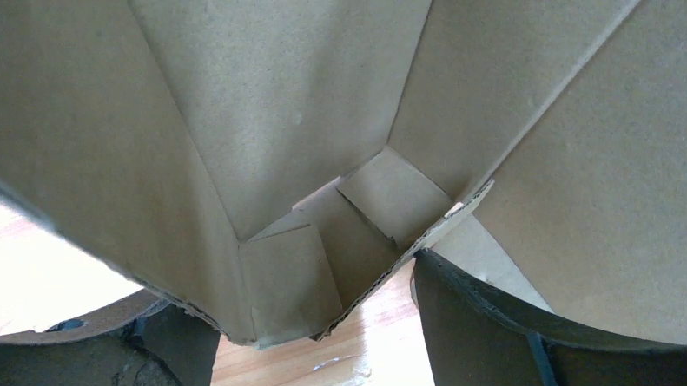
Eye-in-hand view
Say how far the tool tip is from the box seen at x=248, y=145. The separation between the fingertips and the box measures 56mm.
